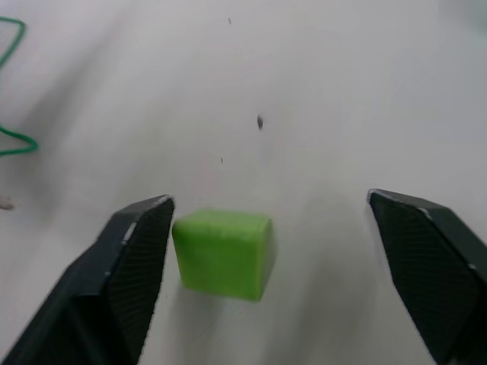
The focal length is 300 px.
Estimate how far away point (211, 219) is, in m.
0.094
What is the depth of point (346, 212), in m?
0.106
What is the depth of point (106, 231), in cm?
6.9
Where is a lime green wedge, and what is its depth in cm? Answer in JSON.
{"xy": [224, 254], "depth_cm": 9.3}
